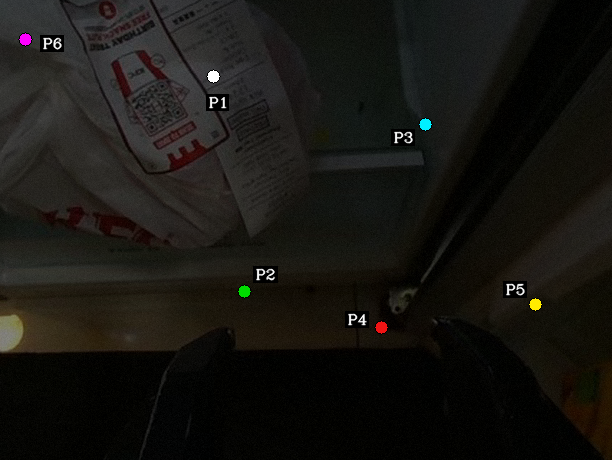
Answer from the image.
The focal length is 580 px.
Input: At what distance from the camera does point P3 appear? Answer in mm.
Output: approximately 459mm
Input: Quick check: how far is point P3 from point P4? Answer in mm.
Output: approximately 328mm
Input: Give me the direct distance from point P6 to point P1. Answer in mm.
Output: approximately 100mm
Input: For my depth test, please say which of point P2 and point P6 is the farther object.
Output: point P2
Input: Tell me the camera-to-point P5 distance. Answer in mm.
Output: approximately 303mm
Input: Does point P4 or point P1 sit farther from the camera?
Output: point P4
